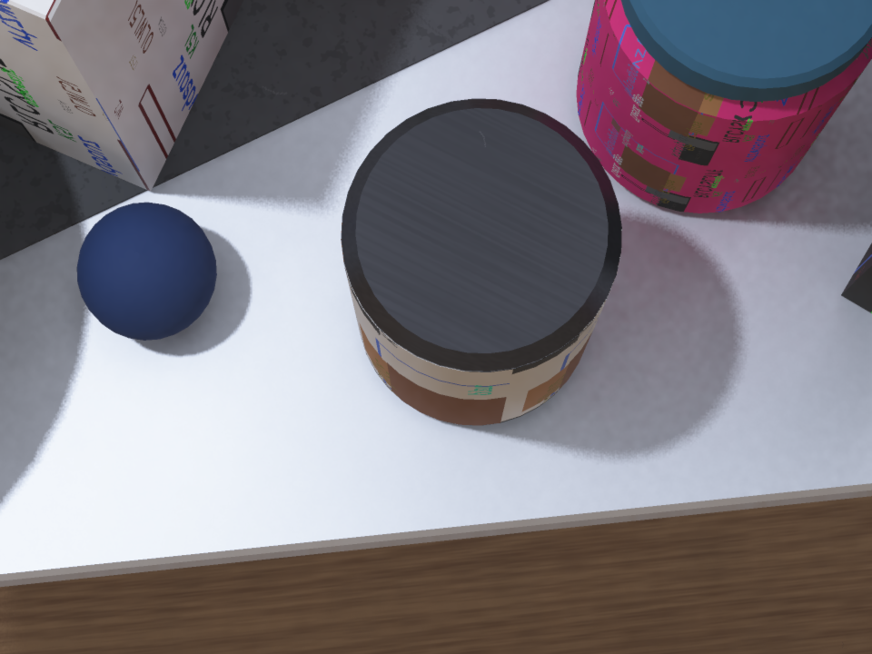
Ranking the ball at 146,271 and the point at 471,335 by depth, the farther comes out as the ball at 146,271.
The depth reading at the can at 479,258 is 47.2 centimeters.
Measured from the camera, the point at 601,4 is 50.0 centimeters away.
